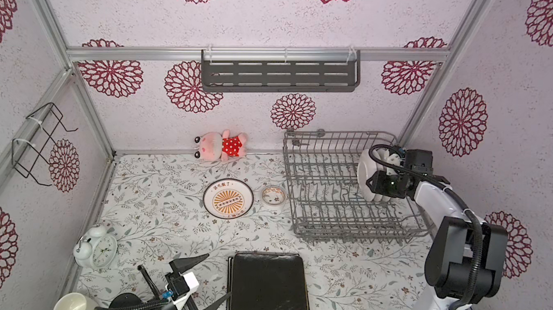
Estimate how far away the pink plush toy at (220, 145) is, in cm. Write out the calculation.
Edge pixels: (195, 145), (246, 145)
Physical size ~ 19.7 cm
Apparent size = 246 - 195 = 51 px
Focal length ~ 300 px
Distance from the camera = focal length * physical size / apparent size = 300 * 19.7 / 51 = 115.9 cm
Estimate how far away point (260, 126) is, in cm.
119.9
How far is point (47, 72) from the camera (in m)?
0.88
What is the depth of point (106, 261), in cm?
91.3
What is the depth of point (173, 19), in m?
0.88
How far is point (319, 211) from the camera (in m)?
1.04
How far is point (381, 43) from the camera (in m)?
0.94
